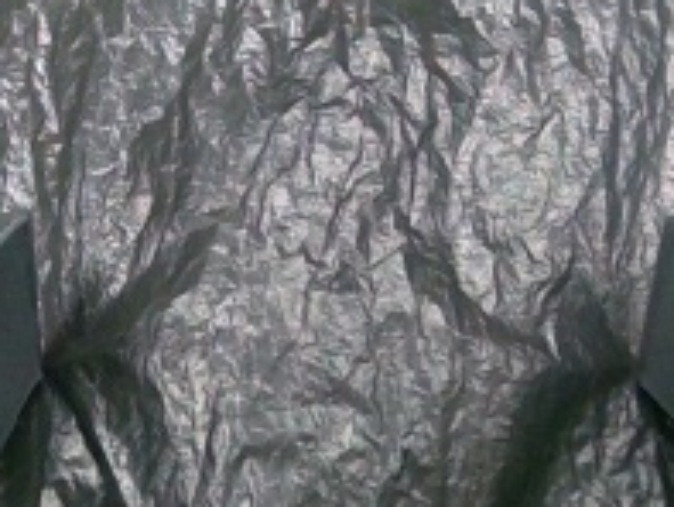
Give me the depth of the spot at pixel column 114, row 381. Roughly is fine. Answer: 9 cm
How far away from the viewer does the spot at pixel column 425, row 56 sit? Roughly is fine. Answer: 13 cm
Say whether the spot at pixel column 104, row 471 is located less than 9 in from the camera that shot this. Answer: yes
